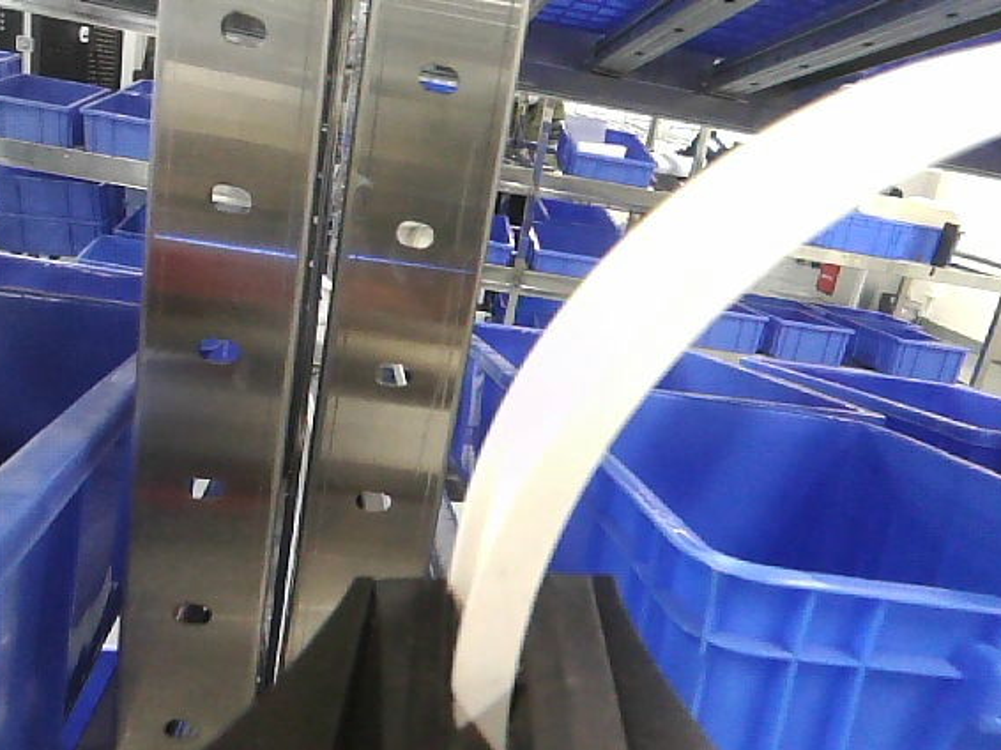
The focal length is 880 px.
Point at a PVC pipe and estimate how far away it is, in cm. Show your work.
Position in the image: (630, 352)
Edges: (456, 600), (945, 55)
Size in pixels = √((945 − 456)² + (600 − 55)²) = 732 px
Physical size ≈ 8.2 cm
Depth = focal length × physical size ÷ size in pixels = 880 × 8.2 ÷ 732 = 9.9 cm
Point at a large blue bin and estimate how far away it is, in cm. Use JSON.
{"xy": [840, 586], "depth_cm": 30.9}
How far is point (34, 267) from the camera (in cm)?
94.8
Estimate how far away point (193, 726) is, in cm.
32.6
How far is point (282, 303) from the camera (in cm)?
28.2
